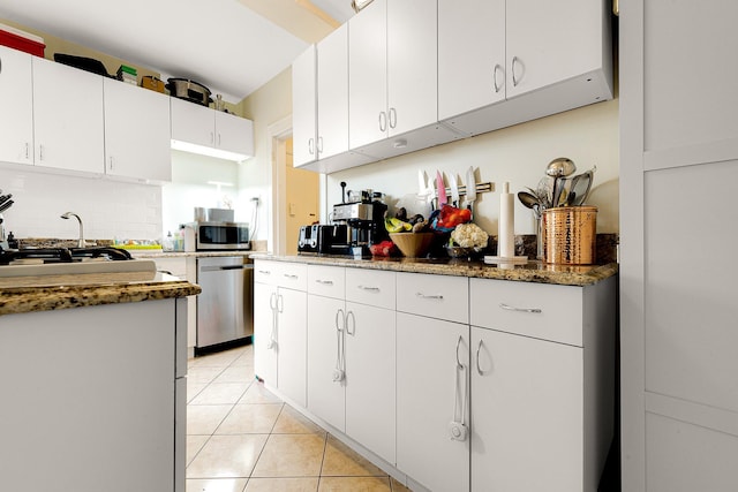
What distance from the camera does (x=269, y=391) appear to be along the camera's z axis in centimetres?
236

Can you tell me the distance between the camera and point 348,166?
2.61 meters

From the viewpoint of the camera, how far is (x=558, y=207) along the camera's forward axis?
1.33 metres

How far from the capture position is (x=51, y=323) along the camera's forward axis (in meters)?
0.62

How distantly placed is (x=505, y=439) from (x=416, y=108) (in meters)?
1.50

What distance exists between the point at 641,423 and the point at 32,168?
13.5 feet

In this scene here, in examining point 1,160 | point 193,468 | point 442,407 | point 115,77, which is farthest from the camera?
point 115,77

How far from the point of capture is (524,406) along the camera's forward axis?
3.45 feet

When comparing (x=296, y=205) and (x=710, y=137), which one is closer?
(x=710, y=137)

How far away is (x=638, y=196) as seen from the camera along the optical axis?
105 centimetres

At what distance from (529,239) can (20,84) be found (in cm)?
372

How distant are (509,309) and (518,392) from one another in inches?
10.2

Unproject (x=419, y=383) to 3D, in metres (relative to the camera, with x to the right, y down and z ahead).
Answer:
(0.20, 0.54, 1.34)

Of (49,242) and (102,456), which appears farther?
(49,242)

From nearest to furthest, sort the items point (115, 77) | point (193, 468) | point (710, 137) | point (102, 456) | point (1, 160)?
point (102, 456)
point (710, 137)
point (193, 468)
point (1, 160)
point (115, 77)

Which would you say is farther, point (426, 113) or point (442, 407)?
point (426, 113)

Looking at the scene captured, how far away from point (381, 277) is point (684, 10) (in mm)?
1288

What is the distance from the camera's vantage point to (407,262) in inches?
59.7

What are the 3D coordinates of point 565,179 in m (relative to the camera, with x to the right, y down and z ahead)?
(0.84, -0.29, 1.45)

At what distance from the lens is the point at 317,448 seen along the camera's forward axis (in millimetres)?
1729

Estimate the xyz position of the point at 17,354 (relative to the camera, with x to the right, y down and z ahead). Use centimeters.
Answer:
(-61, 19, 59)

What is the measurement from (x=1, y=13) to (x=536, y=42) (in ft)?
12.7

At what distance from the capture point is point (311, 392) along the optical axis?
6.21 feet
